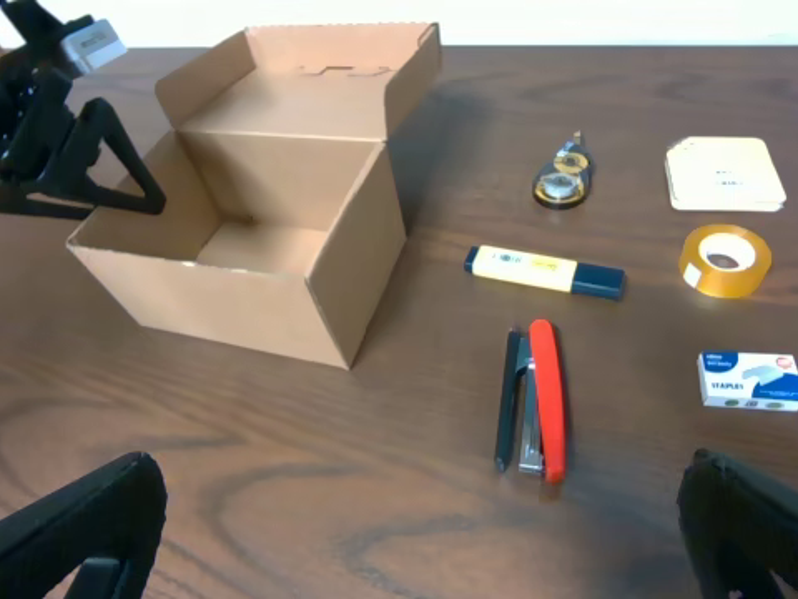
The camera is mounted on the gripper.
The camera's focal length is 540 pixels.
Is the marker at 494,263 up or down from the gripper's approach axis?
down
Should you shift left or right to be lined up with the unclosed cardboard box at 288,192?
left
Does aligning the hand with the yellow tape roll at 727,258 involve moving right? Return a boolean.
true
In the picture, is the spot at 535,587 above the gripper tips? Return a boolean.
false
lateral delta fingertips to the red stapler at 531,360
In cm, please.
right by 7.4 centimetres
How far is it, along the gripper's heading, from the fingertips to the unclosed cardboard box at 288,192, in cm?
approximately 38.0 centimetres
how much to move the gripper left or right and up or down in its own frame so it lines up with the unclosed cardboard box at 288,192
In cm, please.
left by 10.9 centimetres, down by 3.8 centimetres
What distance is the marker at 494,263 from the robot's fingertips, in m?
approximately 0.325 metres
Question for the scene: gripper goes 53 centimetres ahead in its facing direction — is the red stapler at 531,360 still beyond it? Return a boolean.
false
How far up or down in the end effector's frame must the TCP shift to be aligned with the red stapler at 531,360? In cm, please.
down by 10.9 centimetres
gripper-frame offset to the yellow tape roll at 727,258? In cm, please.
right by 21.7 centimetres, down by 6.0 centimetres, forward by 28.1 centimetres
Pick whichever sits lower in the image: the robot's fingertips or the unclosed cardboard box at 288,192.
the robot's fingertips
